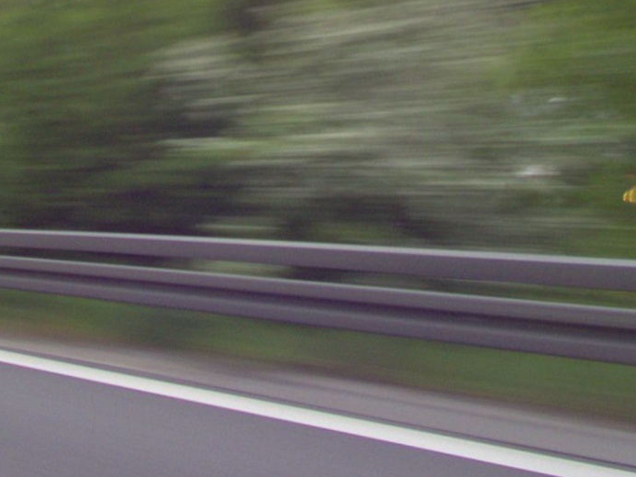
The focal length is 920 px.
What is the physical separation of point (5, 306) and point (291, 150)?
12.8 ft

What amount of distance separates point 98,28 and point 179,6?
2.13m

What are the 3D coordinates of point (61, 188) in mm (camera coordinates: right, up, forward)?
(-3679, 690, 12776)

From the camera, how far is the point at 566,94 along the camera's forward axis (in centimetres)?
1347

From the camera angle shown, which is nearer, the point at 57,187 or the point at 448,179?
the point at 448,179

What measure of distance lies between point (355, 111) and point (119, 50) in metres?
3.18

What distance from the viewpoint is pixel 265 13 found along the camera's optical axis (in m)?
13.2

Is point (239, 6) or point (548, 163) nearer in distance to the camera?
point (548, 163)

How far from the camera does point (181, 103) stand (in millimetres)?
12244

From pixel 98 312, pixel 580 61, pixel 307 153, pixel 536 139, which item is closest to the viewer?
pixel 98 312

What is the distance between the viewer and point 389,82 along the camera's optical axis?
37.4ft

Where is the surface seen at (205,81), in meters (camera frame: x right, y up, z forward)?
(-1.40, 1.88, 11.08)

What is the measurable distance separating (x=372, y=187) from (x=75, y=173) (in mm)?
4595

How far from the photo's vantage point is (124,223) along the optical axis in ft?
47.6

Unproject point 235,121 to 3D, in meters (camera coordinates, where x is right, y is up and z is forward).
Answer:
(-1.08, 1.46, 11.72)

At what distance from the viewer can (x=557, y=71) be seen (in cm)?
1378

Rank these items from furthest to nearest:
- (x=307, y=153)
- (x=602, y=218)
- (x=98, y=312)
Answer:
1. (x=602, y=218)
2. (x=307, y=153)
3. (x=98, y=312)

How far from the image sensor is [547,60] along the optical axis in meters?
14.0

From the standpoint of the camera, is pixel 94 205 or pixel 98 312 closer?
pixel 98 312

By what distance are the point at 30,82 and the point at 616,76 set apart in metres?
8.23

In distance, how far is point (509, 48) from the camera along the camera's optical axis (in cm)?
1161

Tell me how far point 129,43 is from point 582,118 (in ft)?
22.1

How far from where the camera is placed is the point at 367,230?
10.2 metres
